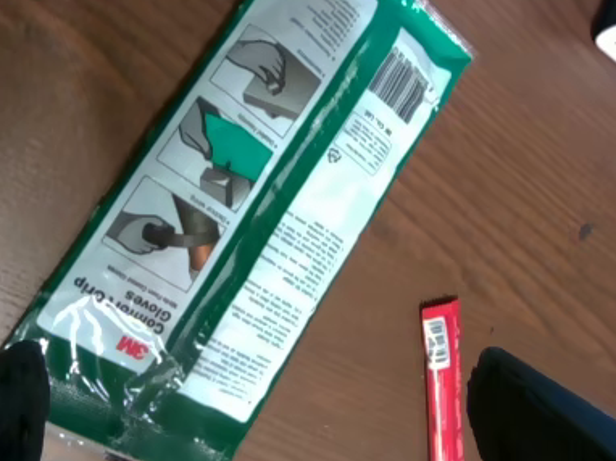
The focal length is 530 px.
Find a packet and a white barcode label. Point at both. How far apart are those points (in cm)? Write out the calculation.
Packet: at (170, 311), depth ~ 26.5 cm
White barcode label: at (436, 328), depth ~ 34.1 cm
Difference across the image ~ 16.3 cm
Depth difference = 34.1 - 26.5 = 7.6 cm
Straight-line distance = sqrt(difference across the image**2 + depth difference**2) = sqrt(16.3**2 + 7.6**2) = 18.0 cm
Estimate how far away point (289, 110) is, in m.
0.28
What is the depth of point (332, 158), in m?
0.29
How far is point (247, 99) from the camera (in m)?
0.27
